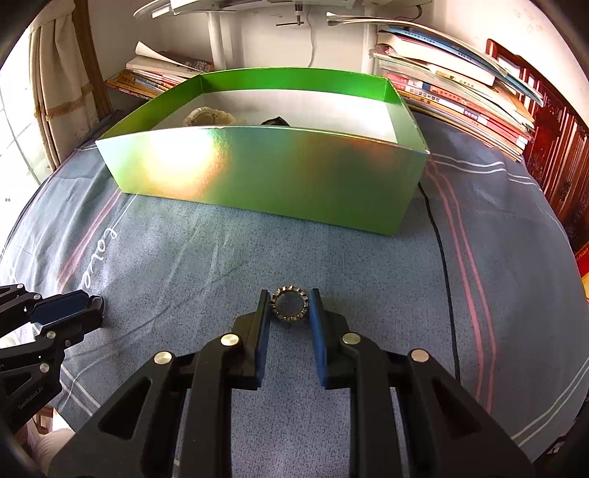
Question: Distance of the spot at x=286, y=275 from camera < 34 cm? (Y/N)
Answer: Y

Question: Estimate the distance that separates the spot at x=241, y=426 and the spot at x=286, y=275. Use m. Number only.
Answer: 0.097

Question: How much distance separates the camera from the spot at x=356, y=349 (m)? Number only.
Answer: 0.073

